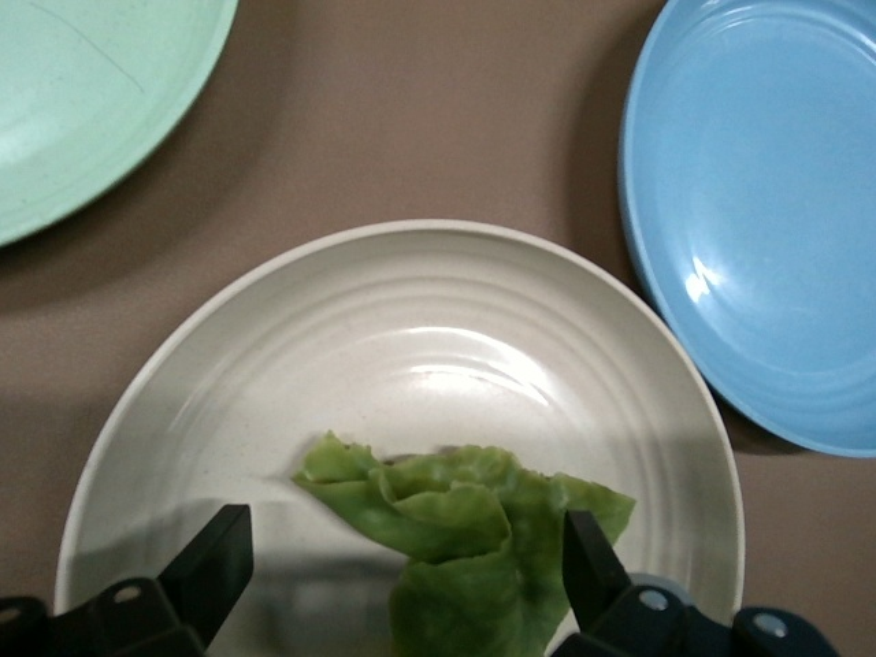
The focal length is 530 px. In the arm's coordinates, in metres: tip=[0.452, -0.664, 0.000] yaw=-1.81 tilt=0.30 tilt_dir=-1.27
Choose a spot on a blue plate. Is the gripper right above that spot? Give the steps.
Blue plate: at (749, 130)
Spot straight below the gripper: (409, 534)
Error right in the image ≈ 0.141 m
Error up in the image ≈ 0.143 m
Image right, in the arm's axes = (cos(yaw), sin(yaw)) = (cos(-1.81), sin(-1.81)) = (-0.237, -0.972)
Image up, in the arm's axes = (-sin(yaw), cos(yaw)) = (0.972, -0.237)
Move = error right × image right + error up × image up = 0.141 × (-0.237, -0.972) + 0.143 × (0.972, -0.237) = (0.106, -0.171) m
New position = tip + move = (0.452, -0.664) + (0.106, -0.171) = (0.558, -0.835) m
Distance to move = √(0.106² + (-0.171)²) = 0.201 m
Lined up (within 0.02 m)? 0.201 ≥ 0.02, so no
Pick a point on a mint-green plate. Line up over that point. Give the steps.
Mint-green plate: at (101, 75)
Spot straight below the gripper: (409, 534)
Error right in the image ≈ -0.087 m
Error up in the image ≈ 0.137 m
Image right, in the arm's axes = (cos(yaw), sin(yaw)) = (cos(-1.81), sin(-1.81)) = (-0.237, -0.972)
Image up, in the arm's axes = (-sin(yaw), cos(yaw)) = (0.972, -0.237)
Move = error right × image right + error up × image up = -0.087 × (-0.237, -0.972) + 0.137 × (0.972, -0.237) = (0.154, 0.052) m
New position = tip + move = (0.452, -0.664) + (0.154, 0.052) = (0.606, -0.612) m
Distance to move = √(0.154² + 0.052²) = 0.163 m
Lined up before moving (within 0.02 m)? 0.163 ≥ 0.02, so no
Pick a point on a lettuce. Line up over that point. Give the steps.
Lettuce: at (475, 519)
Spot straight below the gripper: (409, 534)
Error right in the image ≈ 0.011 m
Error up in the image ≈ 0.012 m
Image right, in the arm's axes = (cos(yaw), sin(yaw)) = (cos(-1.81), sin(-1.81)) = (-0.237, -0.972)
Image up, in the arm's axes = (-sin(yaw), cos(yaw)) = (0.972, -0.237)
Move = error right × image right + error up × image up = 0.011 × (-0.237, -0.972) + 0.012 × (0.972, -0.237) = (0.009, -0.014) m
New position = tip + move = (0.452, -0.664) + (0.009, -0.014) = (0.461, -0.678) m
Distance to move = √(0.009² + (-0.014)²) = 0.017 m
Lined up before moving (within 0.02 m)? 0.017 < 0.02, so yes
